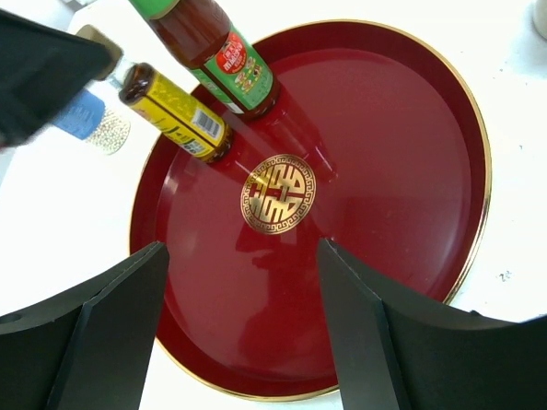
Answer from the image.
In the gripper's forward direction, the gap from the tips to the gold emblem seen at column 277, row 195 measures 115 mm.
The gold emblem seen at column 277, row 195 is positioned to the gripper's right.
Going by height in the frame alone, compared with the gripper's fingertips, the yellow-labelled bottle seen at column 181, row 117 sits higher.
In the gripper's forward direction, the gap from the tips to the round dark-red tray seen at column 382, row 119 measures 140 mm.
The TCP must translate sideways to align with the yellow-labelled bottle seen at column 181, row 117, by 53 mm to the left.
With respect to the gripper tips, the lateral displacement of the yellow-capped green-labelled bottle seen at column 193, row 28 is 36 mm to the left.
